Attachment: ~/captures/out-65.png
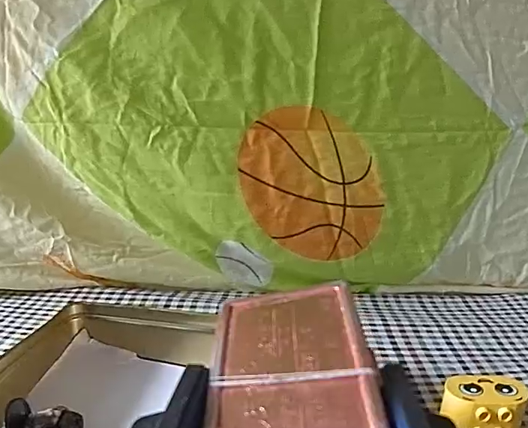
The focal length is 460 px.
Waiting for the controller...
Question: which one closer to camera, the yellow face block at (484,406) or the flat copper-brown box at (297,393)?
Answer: The flat copper-brown box

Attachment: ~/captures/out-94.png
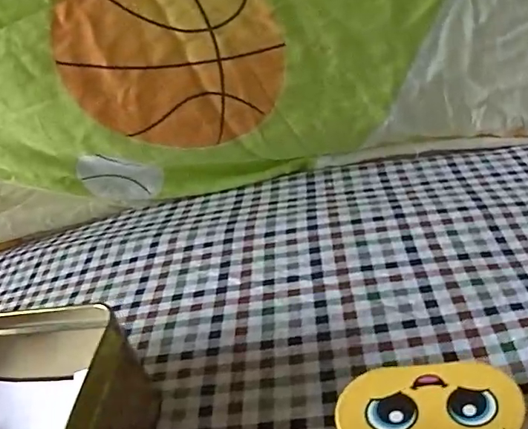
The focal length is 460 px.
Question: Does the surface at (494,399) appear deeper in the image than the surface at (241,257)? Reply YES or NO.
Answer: NO

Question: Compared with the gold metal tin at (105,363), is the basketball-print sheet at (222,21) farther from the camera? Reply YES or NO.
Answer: YES

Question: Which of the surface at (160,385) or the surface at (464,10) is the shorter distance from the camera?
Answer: The surface at (160,385)

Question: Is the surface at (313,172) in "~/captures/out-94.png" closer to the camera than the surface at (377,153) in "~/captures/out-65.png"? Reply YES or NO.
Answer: YES

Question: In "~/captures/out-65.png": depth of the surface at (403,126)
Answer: 462 mm

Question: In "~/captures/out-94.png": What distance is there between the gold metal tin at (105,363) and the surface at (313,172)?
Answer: 241 mm

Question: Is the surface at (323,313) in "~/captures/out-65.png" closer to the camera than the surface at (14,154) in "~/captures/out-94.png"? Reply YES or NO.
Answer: YES

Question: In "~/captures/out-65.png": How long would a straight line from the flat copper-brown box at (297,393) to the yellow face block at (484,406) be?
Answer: 212 mm

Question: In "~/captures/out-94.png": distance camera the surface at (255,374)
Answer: 196 mm

